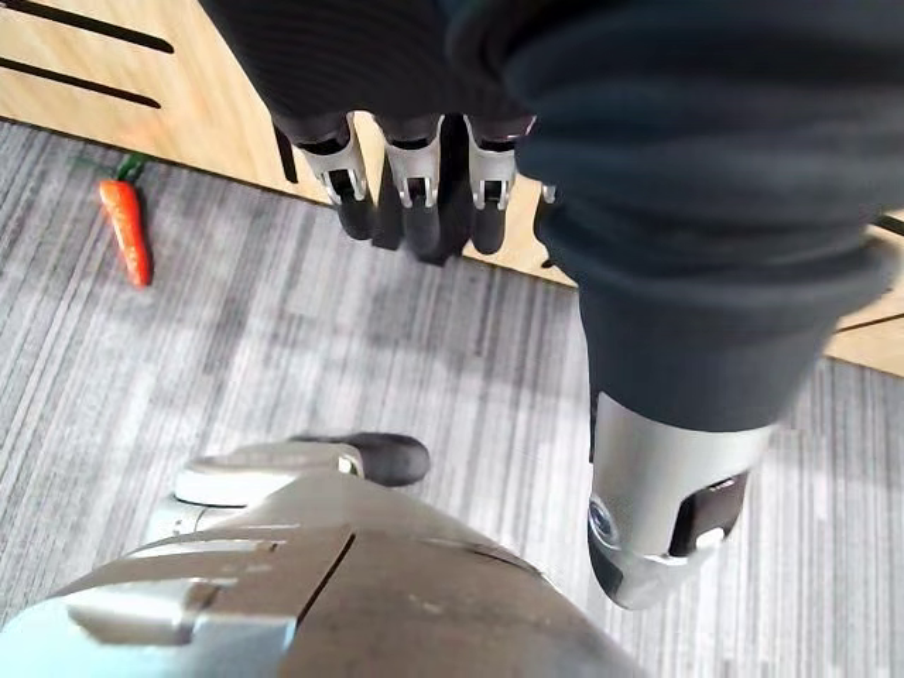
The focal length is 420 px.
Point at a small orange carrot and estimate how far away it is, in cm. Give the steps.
Pixel: (127, 233)
Edge pixels: (122, 162), (129, 279)
Size in pixels = √((129 - 122)² + (279 - 162)²) = 117 px
True size ≈ 17.5 cm
Depth = focal length · true size / size in pixels = 420 · 17.5 / 117 = 62.8 cm
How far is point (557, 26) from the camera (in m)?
0.05
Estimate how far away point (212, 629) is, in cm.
12.2
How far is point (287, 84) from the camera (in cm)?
7.7
